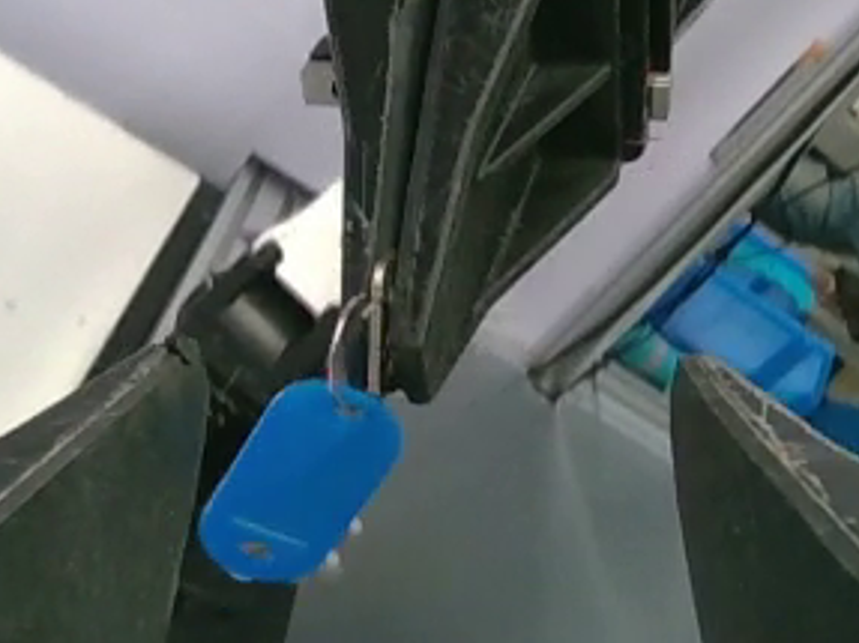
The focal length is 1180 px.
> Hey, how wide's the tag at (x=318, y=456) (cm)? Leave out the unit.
2
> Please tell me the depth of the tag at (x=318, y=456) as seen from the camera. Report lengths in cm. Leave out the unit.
19
